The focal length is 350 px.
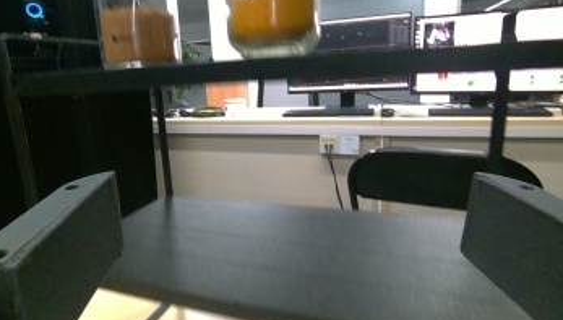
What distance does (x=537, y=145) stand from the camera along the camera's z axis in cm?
136.3

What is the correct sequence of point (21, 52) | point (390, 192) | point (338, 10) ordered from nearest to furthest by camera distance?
point (390, 192) → point (21, 52) → point (338, 10)

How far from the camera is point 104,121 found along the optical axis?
145.3 cm

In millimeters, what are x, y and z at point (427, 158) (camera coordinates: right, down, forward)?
(327, -4, 818)

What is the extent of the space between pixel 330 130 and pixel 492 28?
2.729 feet

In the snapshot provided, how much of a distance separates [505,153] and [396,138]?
15.63 inches

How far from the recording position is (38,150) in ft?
4.522

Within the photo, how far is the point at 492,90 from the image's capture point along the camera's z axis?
1.636 meters

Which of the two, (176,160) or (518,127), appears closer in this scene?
(518,127)

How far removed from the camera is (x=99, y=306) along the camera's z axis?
51.9 centimetres

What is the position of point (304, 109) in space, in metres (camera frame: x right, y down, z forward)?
(0.114, -0.261, 1.842)

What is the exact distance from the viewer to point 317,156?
1.597m

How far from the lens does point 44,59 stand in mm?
1357

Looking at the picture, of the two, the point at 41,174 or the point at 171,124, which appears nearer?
the point at 41,174

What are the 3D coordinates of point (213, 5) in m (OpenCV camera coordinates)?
(-0.853, -1.919, 4.337)

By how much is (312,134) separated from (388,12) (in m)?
1.945

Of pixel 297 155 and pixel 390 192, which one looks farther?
pixel 297 155

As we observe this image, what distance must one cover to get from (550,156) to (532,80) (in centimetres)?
39.5

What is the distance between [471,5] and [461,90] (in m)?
1.674

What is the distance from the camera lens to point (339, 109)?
1.793m

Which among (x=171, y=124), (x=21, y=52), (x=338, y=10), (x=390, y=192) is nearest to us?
(x=390, y=192)

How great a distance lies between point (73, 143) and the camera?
1436mm

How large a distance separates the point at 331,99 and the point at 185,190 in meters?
1.085
